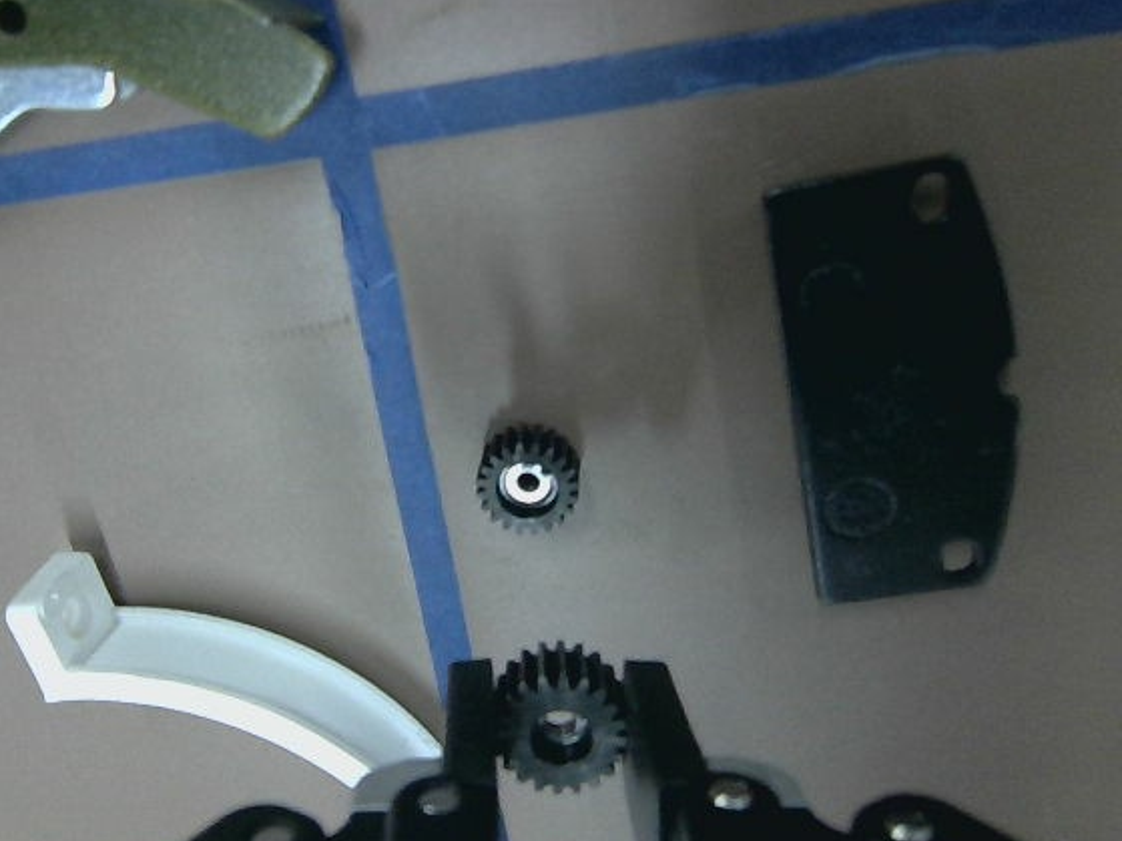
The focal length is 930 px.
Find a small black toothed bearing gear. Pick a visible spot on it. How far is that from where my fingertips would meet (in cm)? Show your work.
Where the fingertips would meet: pixel (557, 718), depth ≈ 16.0 cm
Small black toothed bearing gear: pixel (526, 480), depth ≈ 19.8 cm
Forward = object depth - fingertip depth = 19.8 - 16.0 = 3.8 cm
Right of the fingertips ≈ -0.4 cm
Down from the fingertips ≈ -3.7 cm
Total distance = √(forward² + right² + down²) = √(3.8² + (-0.4)² + (-3.7)²) = 5.3 cm
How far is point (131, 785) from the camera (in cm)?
25.2
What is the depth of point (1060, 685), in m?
0.209
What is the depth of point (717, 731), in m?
0.224
